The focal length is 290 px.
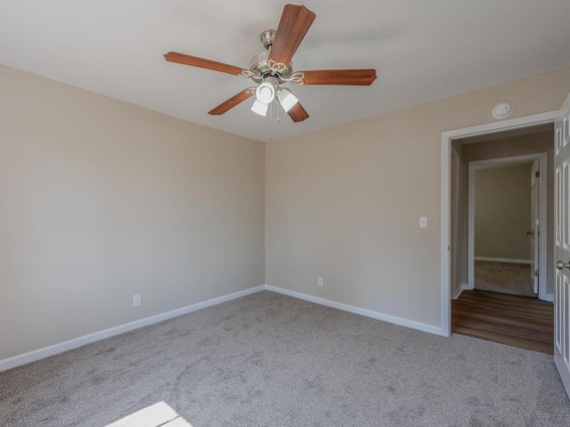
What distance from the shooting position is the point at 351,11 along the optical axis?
65.7 inches

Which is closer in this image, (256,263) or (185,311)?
(185,311)

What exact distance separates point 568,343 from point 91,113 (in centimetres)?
419

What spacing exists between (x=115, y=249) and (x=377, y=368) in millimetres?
2666

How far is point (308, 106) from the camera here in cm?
306

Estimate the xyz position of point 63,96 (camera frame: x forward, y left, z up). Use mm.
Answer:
(2468, 1982, 1045)

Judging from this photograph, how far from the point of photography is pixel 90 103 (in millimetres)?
2647

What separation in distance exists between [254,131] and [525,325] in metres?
3.93

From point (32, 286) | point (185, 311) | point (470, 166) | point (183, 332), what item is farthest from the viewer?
point (470, 166)

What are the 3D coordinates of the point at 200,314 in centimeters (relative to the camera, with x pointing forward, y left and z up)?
(343, 104, -123)

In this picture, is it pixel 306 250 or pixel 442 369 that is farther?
pixel 306 250

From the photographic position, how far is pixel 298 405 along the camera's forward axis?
73.2 inches

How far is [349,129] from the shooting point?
363 cm

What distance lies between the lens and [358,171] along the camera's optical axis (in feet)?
11.7

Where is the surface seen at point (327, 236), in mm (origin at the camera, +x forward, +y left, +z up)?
(3867, -564, -303)

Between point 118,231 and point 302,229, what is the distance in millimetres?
2333

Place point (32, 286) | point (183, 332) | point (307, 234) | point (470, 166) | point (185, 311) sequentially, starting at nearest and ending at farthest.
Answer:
point (32, 286), point (183, 332), point (185, 311), point (307, 234), point (470, 166)

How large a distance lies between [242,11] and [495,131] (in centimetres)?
248

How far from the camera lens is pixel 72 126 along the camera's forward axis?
2.53 metres

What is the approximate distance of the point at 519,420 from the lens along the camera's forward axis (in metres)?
1.78

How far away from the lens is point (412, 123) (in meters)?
3.15

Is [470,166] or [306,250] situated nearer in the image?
[306,250]

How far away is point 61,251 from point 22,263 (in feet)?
0.91
